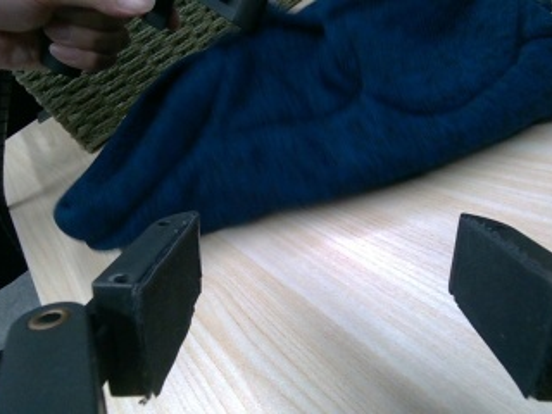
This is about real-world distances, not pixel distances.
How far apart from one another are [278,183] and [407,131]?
0.071 m

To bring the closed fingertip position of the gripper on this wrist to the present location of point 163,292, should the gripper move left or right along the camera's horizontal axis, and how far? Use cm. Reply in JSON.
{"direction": "left", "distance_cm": 3.6}

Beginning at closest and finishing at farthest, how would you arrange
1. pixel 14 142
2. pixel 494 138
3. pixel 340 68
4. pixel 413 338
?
1. pixel 413 338
2. pixel 494 138
3. pixel 340 68
4. pixel 14 142

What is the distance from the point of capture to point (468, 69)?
0.610 ft

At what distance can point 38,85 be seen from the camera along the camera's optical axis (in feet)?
1.084

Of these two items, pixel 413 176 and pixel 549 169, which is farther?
pixel 413 176

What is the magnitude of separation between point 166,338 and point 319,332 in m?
0.090

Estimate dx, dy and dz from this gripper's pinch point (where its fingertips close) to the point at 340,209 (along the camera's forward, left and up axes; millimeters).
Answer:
(84, -21, 5)

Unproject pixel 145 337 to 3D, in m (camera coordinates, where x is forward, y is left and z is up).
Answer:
(0.069, 0.024, -0.024)

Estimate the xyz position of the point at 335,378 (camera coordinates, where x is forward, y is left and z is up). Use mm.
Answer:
(139, -22, -64)

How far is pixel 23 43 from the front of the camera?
231 millimetres

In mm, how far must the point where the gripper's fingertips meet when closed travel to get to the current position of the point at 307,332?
64

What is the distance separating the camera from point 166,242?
83mm

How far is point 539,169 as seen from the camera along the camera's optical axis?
0.537 ft

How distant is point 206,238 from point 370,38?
5.88 inches

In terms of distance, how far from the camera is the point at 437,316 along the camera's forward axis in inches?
5.50

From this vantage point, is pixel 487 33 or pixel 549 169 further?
pixel 487 33

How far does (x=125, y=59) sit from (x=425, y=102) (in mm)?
294

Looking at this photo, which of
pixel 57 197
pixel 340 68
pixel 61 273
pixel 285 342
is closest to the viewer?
pixel 285 342

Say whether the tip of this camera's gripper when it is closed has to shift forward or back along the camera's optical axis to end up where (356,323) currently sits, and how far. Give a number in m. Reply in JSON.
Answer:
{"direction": "forward", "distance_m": 0.039}

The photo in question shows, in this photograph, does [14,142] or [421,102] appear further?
[14,142]

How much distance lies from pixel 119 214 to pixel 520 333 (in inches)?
7.82

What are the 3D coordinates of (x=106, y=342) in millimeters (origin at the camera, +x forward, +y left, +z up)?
(67, 30, -24)

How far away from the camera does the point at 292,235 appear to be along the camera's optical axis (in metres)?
0.197

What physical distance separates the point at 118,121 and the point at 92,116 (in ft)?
0.078

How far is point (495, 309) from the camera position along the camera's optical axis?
0.261 ft

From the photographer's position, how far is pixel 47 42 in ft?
0.771
